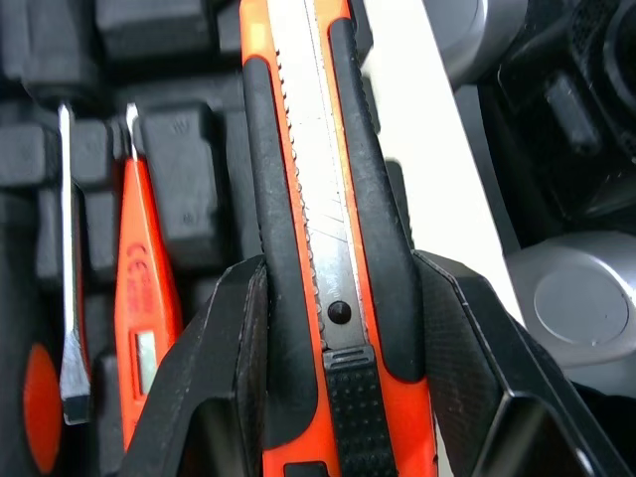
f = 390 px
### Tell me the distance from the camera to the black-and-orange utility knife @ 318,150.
99 mm

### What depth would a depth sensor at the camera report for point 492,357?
60 mm

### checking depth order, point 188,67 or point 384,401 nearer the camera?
point 384,401

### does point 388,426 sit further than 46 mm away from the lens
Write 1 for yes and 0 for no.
1

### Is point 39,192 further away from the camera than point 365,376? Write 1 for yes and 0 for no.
1

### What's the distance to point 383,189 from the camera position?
97 mm

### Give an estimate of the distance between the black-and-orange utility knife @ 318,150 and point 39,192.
85 mm

